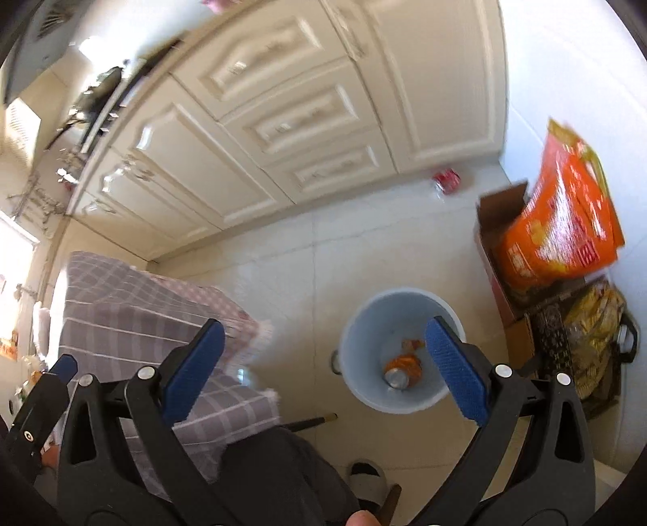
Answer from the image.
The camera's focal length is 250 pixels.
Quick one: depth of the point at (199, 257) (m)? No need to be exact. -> 1.24
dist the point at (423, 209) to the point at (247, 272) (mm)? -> 744
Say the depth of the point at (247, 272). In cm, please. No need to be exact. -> 103
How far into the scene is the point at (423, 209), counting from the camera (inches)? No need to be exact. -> 32
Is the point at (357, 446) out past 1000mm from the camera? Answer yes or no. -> no
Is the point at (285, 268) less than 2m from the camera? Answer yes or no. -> yes
